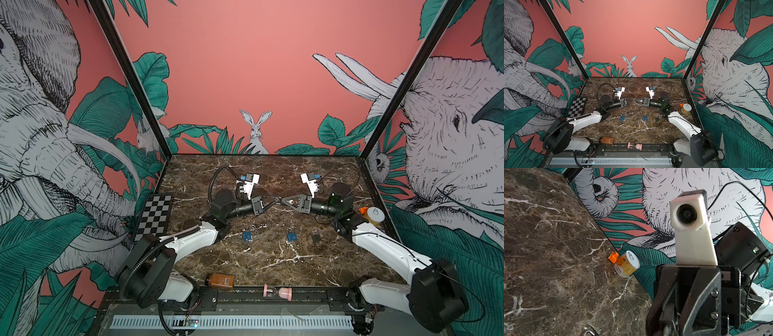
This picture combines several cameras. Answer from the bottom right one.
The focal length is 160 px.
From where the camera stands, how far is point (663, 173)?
63.1 cm

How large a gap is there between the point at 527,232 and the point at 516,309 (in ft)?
0.584

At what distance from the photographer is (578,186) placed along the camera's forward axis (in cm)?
76.3

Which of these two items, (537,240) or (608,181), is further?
(608,181)

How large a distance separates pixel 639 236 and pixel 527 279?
447mm

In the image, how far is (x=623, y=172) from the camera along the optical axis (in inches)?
26.97

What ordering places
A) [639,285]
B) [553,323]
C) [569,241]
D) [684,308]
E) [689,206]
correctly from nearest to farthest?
[684,308], [689,206], [553,323], [569,241], [639,285]

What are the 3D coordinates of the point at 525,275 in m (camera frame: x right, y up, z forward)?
(-0.214, -0.044, 0.346)

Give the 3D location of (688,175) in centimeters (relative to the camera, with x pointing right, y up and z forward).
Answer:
(20.4, 28.9, 60.0)

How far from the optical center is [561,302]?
14.44 inches

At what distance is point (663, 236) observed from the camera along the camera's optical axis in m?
0.681

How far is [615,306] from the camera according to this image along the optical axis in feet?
1.578

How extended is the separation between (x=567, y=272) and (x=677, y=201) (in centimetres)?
35.5

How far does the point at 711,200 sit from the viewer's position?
0.587 metres

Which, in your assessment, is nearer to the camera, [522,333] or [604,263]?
[522,333]

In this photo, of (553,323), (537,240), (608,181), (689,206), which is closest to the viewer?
(689,206)

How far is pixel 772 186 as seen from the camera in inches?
19.80

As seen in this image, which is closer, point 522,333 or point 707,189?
point 522,333

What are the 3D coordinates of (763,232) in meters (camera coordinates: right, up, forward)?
(0.497, 0.074, 0.544)

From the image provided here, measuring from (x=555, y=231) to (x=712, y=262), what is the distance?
0.441m

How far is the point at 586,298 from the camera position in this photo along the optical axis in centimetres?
42.2

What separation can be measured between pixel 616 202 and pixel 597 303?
43.9cm

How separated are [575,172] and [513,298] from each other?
586mm
